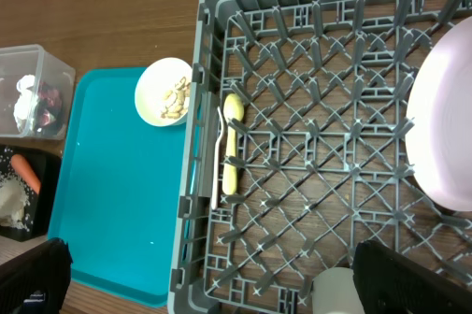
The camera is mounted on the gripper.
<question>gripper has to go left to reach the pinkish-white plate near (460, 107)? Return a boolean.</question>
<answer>false</answer>
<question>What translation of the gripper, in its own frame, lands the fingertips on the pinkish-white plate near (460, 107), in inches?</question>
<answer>right: 9.9 inches / down: 0.8 inches / forward: 8.9 inches</answer>
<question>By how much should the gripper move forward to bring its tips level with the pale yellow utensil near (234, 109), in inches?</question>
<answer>14.7 inches</answer>
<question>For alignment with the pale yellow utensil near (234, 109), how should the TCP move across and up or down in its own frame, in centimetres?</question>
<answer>right: 3.2 centimetres / down: 7.4 centimetres</answer>
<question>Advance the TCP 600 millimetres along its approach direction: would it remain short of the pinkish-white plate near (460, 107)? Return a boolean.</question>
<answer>false</answer>
